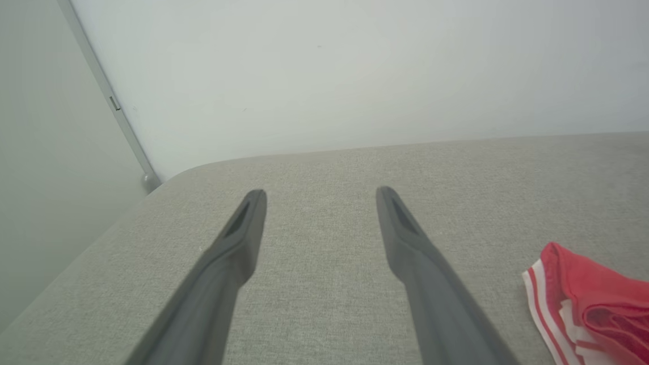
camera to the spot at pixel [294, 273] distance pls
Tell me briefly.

About 0.260 metres.

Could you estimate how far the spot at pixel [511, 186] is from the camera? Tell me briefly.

0.315 metres or so.

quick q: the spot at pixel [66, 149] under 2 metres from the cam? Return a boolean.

True

